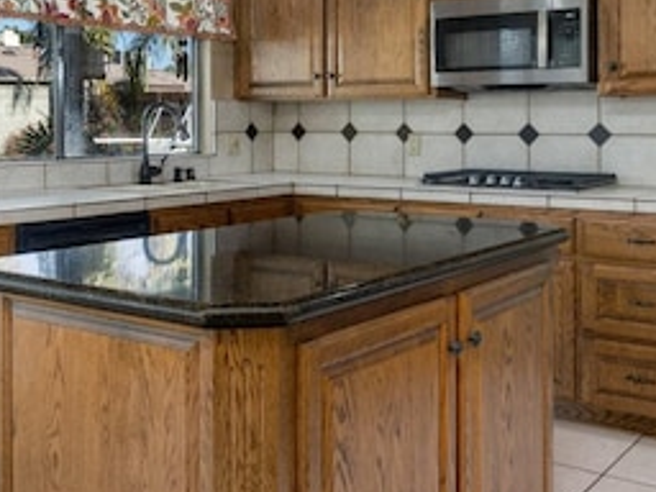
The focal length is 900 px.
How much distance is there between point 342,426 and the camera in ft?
5.73

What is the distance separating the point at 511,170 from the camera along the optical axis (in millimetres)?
4359

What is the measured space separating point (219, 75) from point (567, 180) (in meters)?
1.97

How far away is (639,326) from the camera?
11.5 ft

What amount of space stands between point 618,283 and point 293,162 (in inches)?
86.2

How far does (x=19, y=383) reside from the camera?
6.21ft

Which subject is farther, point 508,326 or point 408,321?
point 508,326

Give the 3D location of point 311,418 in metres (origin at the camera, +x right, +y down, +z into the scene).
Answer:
(-0.03, 0.30, 1.67)

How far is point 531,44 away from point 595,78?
315 millimetres

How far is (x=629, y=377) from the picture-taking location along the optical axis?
3.55m

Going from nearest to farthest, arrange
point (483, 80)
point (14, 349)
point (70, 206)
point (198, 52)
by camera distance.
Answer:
1. point (14, 349)
2. point (70, 206)
3. point (483, 80)
4. point (198, 52)

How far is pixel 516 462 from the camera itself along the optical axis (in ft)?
7.76

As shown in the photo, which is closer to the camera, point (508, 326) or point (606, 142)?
point (508, 326)

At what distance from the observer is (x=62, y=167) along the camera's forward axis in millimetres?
4032

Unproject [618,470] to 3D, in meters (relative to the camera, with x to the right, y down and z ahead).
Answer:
(1.02, 0.77, 3.25)

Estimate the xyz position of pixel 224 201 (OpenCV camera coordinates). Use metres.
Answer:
(-0.45, -0.20, 3.98)

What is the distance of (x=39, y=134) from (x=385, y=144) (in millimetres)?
1764

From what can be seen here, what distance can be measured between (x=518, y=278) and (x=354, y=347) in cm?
71

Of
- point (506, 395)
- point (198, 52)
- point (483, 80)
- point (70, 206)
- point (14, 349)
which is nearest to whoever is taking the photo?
point (14, 349)

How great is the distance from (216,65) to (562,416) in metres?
2.51

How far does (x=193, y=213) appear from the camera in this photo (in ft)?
12.5

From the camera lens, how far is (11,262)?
192 cm
